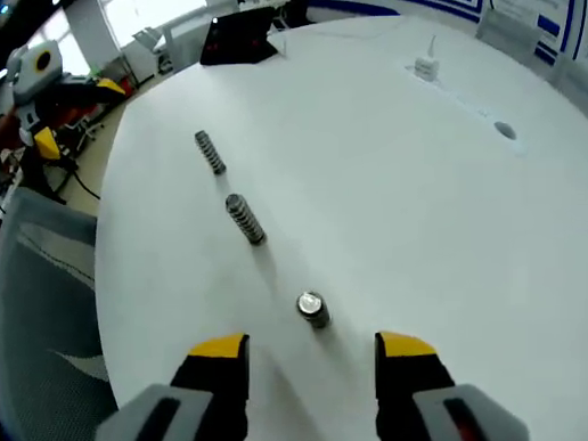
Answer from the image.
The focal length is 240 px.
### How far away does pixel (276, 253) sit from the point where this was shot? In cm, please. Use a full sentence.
The distance from the camera to pixel (276, 253) comes out to 20.0 centimetres.

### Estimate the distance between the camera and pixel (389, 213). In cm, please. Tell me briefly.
Measured from the camera, pixel (389, 213) is 19.9 centimetres away.

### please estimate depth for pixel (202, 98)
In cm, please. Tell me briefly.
The camera is separated from pixel (202, 98) by 39.5 centimetres.

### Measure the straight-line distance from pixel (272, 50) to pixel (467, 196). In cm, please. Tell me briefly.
The straight-line distance between pixel (272, 50) and pixel (467, 196) is 50.3 centimetres.

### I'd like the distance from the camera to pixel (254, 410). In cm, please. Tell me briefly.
The distance from the camera to pixel (254, 410) is 13.4 centimetres.

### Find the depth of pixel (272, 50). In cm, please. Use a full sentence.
Relative to the camera, pixel (272, 50) sits at a depth of 45.1 centimetres.

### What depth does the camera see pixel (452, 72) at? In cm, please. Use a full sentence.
From the viewpoint of this photo, pixel (452, 72) is 33.1 centimetres away.

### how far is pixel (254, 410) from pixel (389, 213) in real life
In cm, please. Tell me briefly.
As the crow flies, pixel (389, 213) to pixel (254, 410) is 19.7 centimetres.

